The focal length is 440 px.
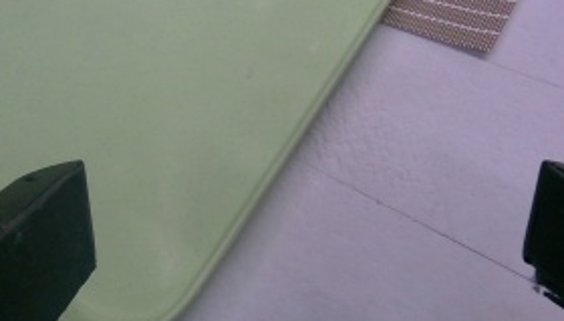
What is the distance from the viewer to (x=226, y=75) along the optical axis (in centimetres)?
22.5

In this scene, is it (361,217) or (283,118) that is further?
(283,118)

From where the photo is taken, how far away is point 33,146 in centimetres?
21.9

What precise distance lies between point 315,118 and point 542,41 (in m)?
0.12

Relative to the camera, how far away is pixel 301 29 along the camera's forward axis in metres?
0.23

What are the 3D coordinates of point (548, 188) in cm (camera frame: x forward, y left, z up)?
(8.6, -5.1, -0.5)

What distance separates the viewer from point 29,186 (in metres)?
0.08

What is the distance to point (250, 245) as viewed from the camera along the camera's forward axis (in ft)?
0.60

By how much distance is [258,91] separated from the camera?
0.22 m

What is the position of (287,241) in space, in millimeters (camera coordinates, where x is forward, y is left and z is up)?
(181, -2, -33)

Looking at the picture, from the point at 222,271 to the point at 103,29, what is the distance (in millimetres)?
166

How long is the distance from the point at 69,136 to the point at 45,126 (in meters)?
0.02

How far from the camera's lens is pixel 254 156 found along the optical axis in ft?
0.66

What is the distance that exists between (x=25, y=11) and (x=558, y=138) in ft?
1.01

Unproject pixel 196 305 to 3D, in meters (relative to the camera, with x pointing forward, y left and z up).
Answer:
(0.173, 0.034, -0.057)

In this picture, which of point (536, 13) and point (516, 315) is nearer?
point (516, 315)

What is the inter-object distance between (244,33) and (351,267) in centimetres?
13.7

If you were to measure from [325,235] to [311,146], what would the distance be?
0.139 ft

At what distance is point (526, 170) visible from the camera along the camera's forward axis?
0.18 meters

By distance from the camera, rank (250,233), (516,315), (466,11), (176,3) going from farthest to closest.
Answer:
(176,3), (466,11), (250,233), (516,315)

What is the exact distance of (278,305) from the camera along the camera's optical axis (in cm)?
16.9

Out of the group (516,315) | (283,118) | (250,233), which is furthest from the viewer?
(283,118)

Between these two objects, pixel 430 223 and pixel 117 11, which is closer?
pixel 430 223
